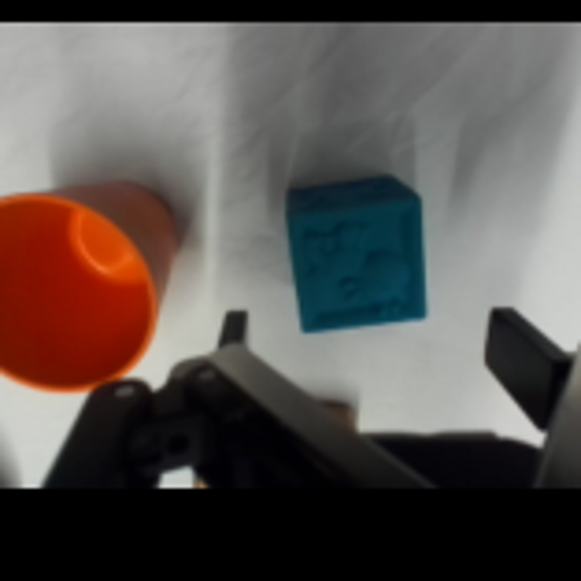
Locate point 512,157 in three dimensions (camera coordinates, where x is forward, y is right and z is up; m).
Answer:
(0.221, 0.110, 0.066)

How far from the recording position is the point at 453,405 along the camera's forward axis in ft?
0.898

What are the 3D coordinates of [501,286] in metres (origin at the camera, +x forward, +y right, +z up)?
(0.246, 0.114, 0.002)

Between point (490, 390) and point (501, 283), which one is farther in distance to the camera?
point (490, 390)

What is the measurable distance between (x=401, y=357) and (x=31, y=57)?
0.246 meters

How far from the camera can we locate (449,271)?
0.243m

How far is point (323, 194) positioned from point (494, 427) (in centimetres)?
18.2

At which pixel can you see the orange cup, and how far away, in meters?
(53, 286), 0.212 meters

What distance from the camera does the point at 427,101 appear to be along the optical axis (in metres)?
0.211

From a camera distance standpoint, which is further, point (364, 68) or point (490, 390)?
point (490, 390)

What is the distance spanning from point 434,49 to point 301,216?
0.345 feet

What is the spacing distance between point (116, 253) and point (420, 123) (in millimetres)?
169

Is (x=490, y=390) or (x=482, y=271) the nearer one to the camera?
(x=482, y=271)

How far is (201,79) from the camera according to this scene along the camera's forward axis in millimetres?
206

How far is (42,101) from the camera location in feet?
0.687

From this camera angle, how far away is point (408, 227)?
0.181 metres

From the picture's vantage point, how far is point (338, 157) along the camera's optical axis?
0.220 m

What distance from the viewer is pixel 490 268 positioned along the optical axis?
0.794ft

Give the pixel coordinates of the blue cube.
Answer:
(357, 253)
